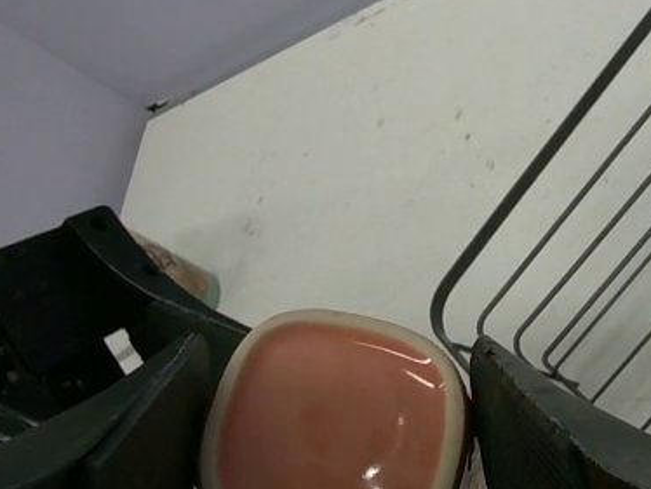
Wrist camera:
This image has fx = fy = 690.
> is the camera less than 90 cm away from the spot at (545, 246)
yes
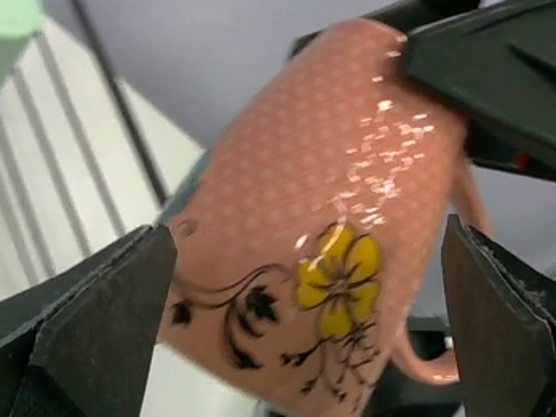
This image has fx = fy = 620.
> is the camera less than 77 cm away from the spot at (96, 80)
yes
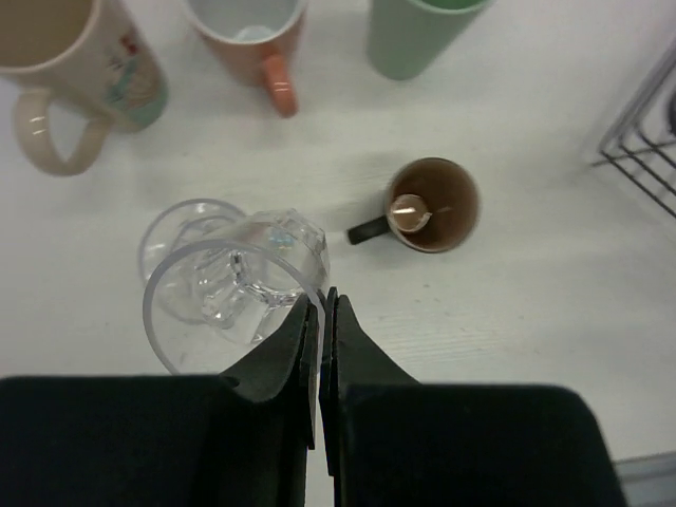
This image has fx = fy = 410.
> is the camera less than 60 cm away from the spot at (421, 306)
yes
